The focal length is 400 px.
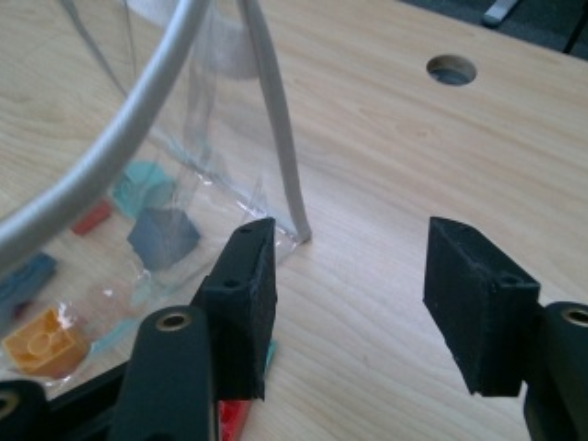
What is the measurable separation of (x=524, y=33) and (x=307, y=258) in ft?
5.325

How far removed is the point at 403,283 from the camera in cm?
27.3

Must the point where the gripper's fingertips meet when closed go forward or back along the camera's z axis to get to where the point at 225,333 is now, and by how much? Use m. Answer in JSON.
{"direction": "back", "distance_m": 0.039}

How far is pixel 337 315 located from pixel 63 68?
38.4 cm

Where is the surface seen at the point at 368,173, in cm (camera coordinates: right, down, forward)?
(6.2, -3.9, 32.6)

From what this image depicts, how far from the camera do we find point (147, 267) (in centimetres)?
29.0

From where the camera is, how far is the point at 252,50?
160mm

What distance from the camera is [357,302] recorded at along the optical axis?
26.8cm

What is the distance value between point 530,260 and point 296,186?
0.176 m

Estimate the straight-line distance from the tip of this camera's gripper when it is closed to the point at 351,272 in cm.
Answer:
17.3

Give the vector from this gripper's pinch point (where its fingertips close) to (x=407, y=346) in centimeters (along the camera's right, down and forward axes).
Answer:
(5.7, 7.4, 13.8)

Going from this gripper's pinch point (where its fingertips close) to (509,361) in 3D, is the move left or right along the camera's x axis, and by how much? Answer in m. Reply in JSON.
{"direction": "right", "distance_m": 0.025}

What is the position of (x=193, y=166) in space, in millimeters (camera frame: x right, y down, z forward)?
(-84, -46, 342)

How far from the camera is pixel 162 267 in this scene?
0.293 m

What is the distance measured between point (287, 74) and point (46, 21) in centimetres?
30.4

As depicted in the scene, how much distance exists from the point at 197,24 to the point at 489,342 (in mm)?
102

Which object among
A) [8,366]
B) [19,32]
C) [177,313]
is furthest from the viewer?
[19,32]

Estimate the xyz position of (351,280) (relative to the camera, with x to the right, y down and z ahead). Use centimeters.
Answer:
(4.1, 4.2, 27.7)

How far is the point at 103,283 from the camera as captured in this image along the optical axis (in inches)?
11.41

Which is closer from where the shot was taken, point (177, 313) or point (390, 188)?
point (177, 313)

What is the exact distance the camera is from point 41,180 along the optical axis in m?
0.346

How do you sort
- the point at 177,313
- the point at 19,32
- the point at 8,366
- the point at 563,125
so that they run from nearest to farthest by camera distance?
the point at 177,313, the point at 8,366, the point at 563,125, the point at 19,32

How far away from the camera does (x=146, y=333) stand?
66 mm

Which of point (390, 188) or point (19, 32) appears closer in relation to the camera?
point (390, 188)

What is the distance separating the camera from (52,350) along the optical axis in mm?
247

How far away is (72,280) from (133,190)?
7.7cm

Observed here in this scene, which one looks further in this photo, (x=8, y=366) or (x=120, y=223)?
(x=120, y=223)
